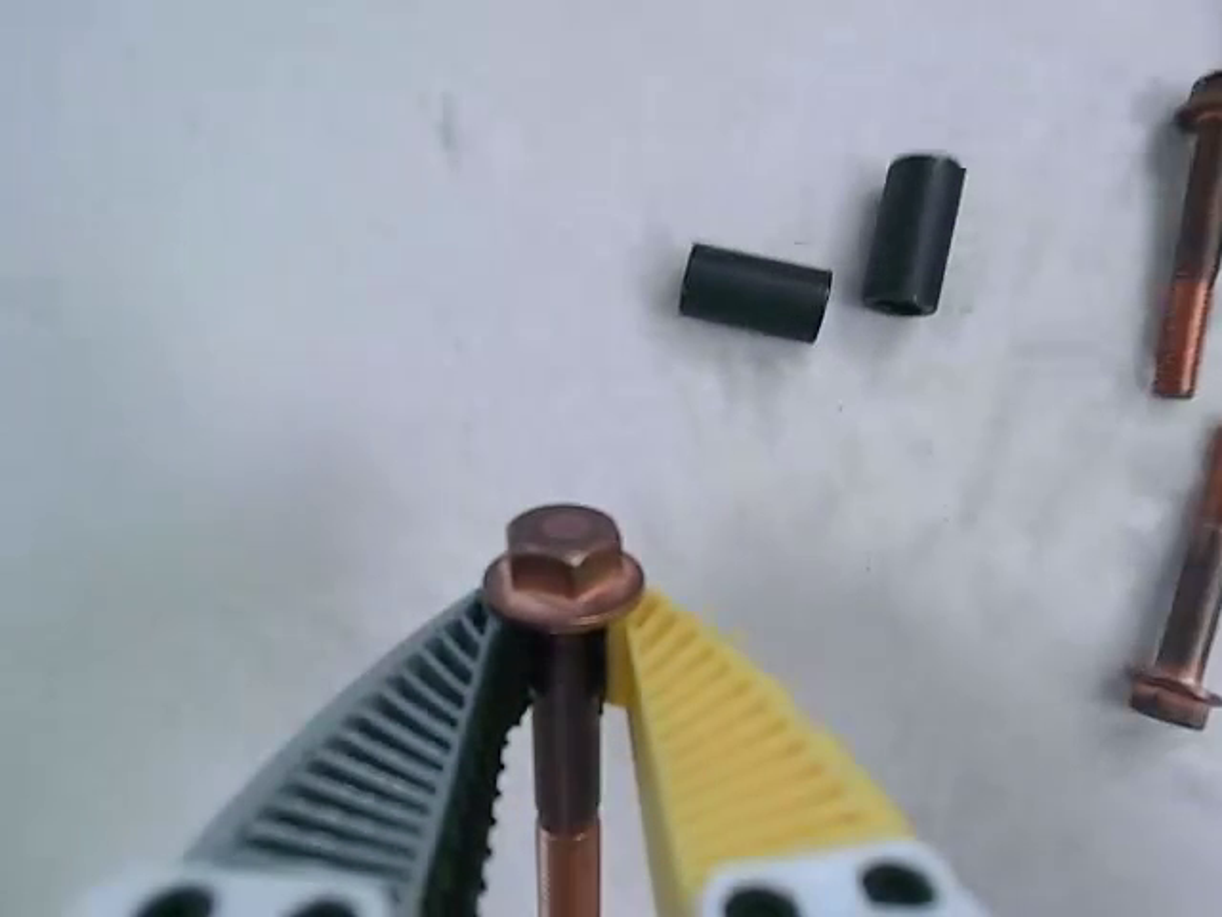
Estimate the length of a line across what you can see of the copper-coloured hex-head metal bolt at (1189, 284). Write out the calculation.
Physical size ≈ 7.7 cm
Opposite edges: (1180, 398), (1208, 74)
Size in pixels = √((1208 − 1180)² + (398 − 74)²) = 325 px
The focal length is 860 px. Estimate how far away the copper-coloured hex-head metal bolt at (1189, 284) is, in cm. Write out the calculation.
Distance from the camera = focal length × physical size ÷ size in pixels = 860 × 7.7 ÷ 325 = 20.4 cm
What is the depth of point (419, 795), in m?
0.09
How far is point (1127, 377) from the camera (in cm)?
21.0
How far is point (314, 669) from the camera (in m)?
0.22
